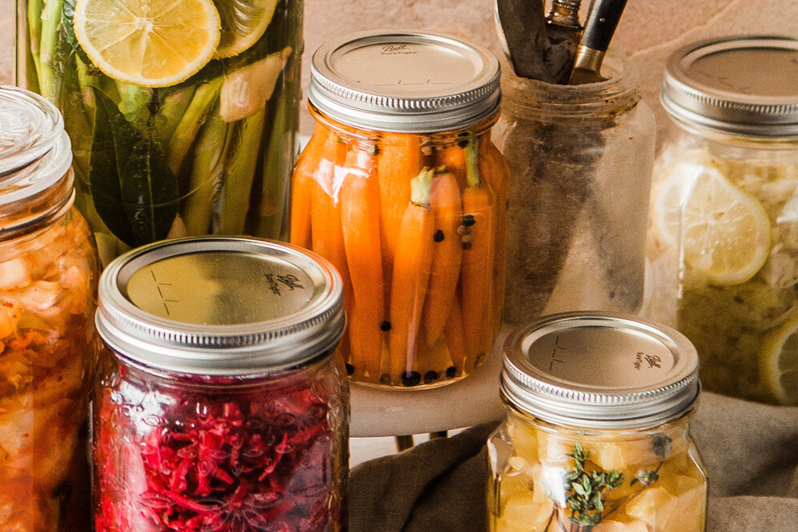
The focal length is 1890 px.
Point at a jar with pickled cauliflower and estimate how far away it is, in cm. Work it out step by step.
Position in the image: (776, 222)
Opposite edges: (753, 37), (795, 403)
Size in the image = sqrt((795 - 753)**2 + (403 - 37)**2) = 368 px
Actual size ~ 16.3 cm
Distance from the camera = focal length * actual size / size in the image = 1890 * 16.3 / 368 = 83.7 cm
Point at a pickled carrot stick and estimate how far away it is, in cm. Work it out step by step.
Position in the image: (362, 262)
Opposite edges: (357, 147), (370, 380)
Size in the image = sqrt((370 - 357)**2 + (380 - 147)**2) = 233 px
Actual size ~ 9.5 cm
Distance from the camera = focal length * actual size / size in the image = 1890 * 9.5 / 233 = 77.1 cm
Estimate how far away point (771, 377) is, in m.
0.873
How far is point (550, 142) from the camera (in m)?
0.818
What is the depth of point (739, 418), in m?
0.854
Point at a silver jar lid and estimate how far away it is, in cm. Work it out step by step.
Position in the image: (220, 305)
Opposite edges: (102, 305), (341, 308)
Size in the image = sqrt((341 - 102)**2 + (308 - 305)**2) = 239 px
Actual size ~ 9.1 cm
Distance from the camera = focal length * actual size / size in the image = 1890 * 9.1 / 239 = 72.0 cm
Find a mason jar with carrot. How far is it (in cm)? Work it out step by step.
Position in the image: (405, 202)
Opposite edges: (393, 33), (421, 388)
Size in the image = sqrt((421 - 393)**2 + (388 - 33)**2) = 356 px
Actual size ~ 14.5 cm
Distance from the camera = focal length * actual size / size in the image = 1890 * 14.5 / 356 = 77.0 cm
